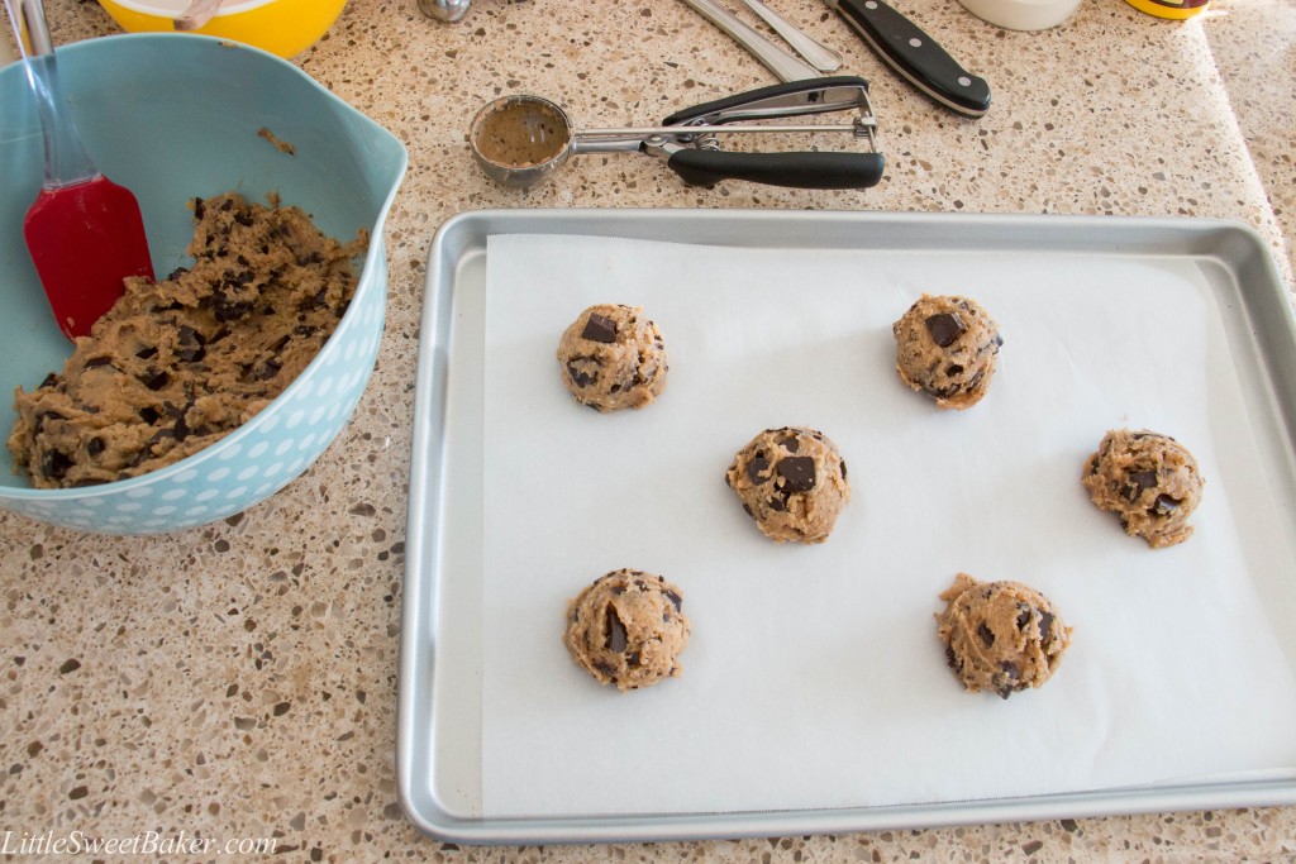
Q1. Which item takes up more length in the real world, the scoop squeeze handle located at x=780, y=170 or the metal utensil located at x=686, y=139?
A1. metal utensil

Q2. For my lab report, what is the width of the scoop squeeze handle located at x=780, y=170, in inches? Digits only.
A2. 0.7

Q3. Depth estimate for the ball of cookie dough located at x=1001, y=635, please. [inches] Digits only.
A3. 21.9

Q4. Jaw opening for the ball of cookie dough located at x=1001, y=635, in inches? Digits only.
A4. 2.4

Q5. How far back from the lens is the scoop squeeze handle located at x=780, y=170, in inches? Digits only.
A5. 26.2

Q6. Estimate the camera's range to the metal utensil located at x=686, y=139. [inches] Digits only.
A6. 27.4

